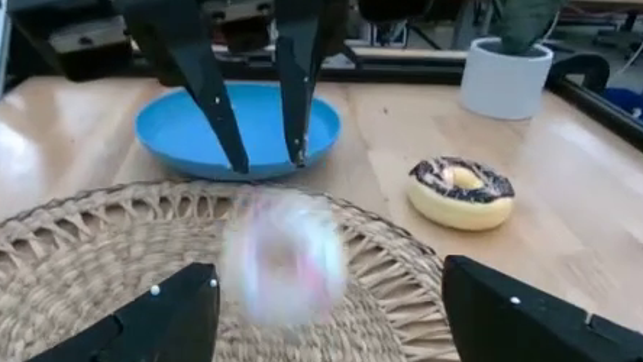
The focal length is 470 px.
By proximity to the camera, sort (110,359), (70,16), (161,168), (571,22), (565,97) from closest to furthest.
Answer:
1. (110,359)
2. (70,16)
3. (161,168)
4. (565,97)
5. (571,22)

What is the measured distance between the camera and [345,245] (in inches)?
12.88

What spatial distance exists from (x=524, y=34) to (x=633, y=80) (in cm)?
334.1

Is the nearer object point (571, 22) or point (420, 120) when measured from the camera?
point (420, 120)

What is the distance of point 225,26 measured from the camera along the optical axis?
0.695 ft

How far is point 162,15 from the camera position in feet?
0.58

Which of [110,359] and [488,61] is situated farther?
[488,61]

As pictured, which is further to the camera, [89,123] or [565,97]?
[565,97]

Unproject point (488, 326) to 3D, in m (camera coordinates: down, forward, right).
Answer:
(0.027, 0.088, 0.031)

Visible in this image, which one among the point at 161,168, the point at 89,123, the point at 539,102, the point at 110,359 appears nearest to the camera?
the point at 110,359

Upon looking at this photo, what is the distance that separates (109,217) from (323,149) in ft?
0.60

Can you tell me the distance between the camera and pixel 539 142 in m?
0.53

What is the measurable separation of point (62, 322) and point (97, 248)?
6.5 centimetres

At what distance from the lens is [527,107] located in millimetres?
585

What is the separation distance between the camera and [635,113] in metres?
2.59

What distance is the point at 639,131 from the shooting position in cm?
53.2

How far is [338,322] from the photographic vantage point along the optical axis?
0.27 meters

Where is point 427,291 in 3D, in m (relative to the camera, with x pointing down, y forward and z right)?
(0.069, 0.295, 0.066)

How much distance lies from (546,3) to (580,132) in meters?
0.15

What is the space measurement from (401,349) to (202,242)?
5.80 inches

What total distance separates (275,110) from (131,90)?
199 mm

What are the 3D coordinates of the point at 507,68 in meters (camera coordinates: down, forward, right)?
(-0.128, 0.561, 0.213)

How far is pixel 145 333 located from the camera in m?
0.07
